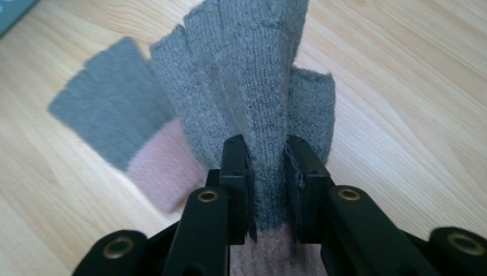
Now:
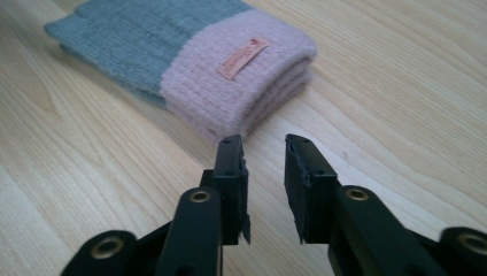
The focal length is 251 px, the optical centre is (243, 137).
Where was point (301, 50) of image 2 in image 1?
hidden
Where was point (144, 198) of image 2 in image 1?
hidden
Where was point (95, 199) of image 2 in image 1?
hidden
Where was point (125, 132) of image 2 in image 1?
[110, 199]
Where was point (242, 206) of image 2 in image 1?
on the gripper
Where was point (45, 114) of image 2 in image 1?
[50, 185]
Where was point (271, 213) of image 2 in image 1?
hidden
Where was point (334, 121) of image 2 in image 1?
hidden
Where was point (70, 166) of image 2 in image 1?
[75, 226]
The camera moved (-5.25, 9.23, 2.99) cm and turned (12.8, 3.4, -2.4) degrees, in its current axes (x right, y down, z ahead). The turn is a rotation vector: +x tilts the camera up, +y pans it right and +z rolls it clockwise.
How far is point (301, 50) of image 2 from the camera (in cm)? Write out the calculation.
In image 1: hidden, so can't triangulate
Depth by eye: about 13.5 cm
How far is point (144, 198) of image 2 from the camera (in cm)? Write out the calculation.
In image 1: hidden, so can't triangulate
Depth by eye: about 13.7 cm
